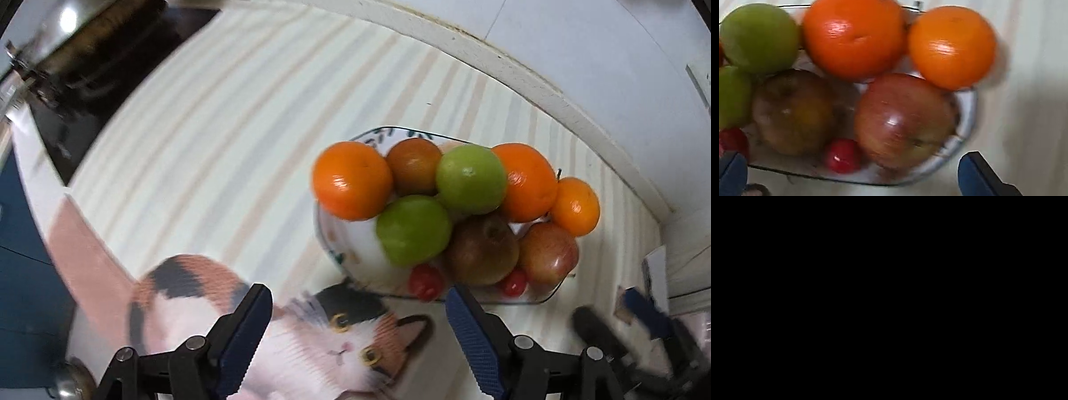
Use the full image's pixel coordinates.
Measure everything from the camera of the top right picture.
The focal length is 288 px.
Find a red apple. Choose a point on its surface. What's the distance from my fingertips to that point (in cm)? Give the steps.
Where the fingertips would meet: pixel (854, 154), depth: about 12.9 cm
Red apple: pixel (905, 119), depth: about 16.9 cm
Forward = object depth - fingertip depth = 16.9 - 12.9 = 4.0 cm
Right of the fingertips: about 3.1 cm
Down from the fingertips: about -1.0 cm
Distance = sqrt(forward^2 + right^2 + down^2) = sqrt(4.0^2 + 3.1^2 + (-1.0)^2) = 5.2 cm
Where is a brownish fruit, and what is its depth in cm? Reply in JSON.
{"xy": [794, 112], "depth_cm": 18.8}
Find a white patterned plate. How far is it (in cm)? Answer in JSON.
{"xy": [965, 123], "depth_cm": 20.0}
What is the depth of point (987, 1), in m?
0.281
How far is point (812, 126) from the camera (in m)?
0.190
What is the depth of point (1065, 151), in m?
0.196
